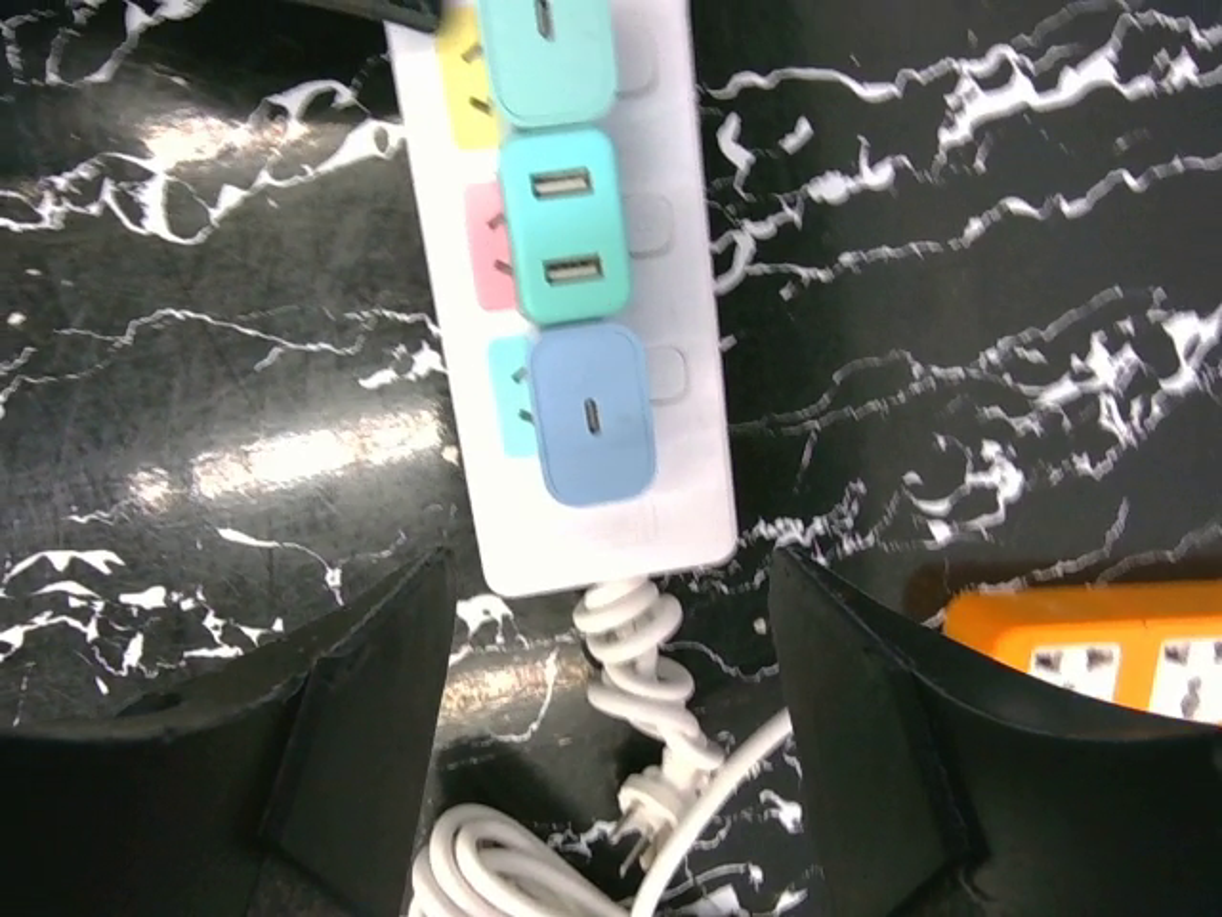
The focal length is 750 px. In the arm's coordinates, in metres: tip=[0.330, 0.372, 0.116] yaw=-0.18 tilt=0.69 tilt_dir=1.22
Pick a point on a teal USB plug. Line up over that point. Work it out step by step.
Teal USB plug: at (558, 172)
Where the gripper would land: (593, 523)
Error right in the picture ≈ -0.006 m
Error up in the picture ≈ 0.079 m
Picture right, in the arm's axes = (cos(yaw), sin(yaw)) = (cos(-0.18), sin(-0.18)) = (0.984, -0.179)
Picture up, in the arm's axes = (-sin(yaw), cos(yaw)) = (0.179, 0.984)
Move = error right · picture right + error up · picture up = -0.006 · (0.984, -0.179) + 0.079 · (0.179, 0.984) = (0.008, 0.079) m
Target = tip + move = (0.330, 0.372) + (0.008, 0.079) = (0.338, 0.451) m
Distance to move = √(0.008² + 0.079²) = 0.079 m
Lined up before the move (within 0.02 m)? 0.079 ≥ 0.02, so no
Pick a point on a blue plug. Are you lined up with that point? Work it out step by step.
Blue plug: at (587, 367)
Where the gripper would land: (593, 523)
Error right in the picture ≈ -0.001 m
Error up in the picture ≈ 0.037 m
Picture right, in the arm's axes = (cos(yaw), sin(yaw)) = (cos(-0.18), sin(-0.18)) = (0.984, -0.179)
Picture up, in the arm's axes = (-sin(yaw), cos(yaw)) = (0.179, 0.984)
Move = error right · picture right + error up · picture up = -0.001 · (0.984, -0.179) + 0.037 · (0.179, 0.984) = (0.006, 0.037) m
Target = tip + move = (0.330, 0.372) + (0.006, 0.037) = (0.336, 0.409) m
Distance to move = √(0.006² + 0.037²) = 0.037 m
Lined up (within 0.02 m)? 0.037 ≥ 0.02, so no
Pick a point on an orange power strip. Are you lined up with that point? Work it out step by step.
Orange power strip: at (1138, 648)
Where the gripper would land: (593, 523)
Error right in the picture ≈ 0.193 m
Error up in the picture ≈ -0.066 m
Picture right, in the arm's axes = (cos(yaw), sin(yaw)) = (cos(-0.18), sin(-0.18)) = (0.984, -0.179)
Picture up, in the arm's axes = (-sin(yaw), cos(yaw)) = (0.179, 0.984)
Move = error right · picture right + error up · picture up = 0.193 · (0.984, -0.179) + (-0.066) · (0.179, 0.984) = (0.178, -0.099) m
Target = tip + move = (0.330, 0.372) + (0.178, -0.099) = (0.508, 0.273) m
Distance to move = √(0.178² + (-0.099)²) = 0.204 m
Lined up (within 0.02 m)? 0.204 ≥ 0.02, so no
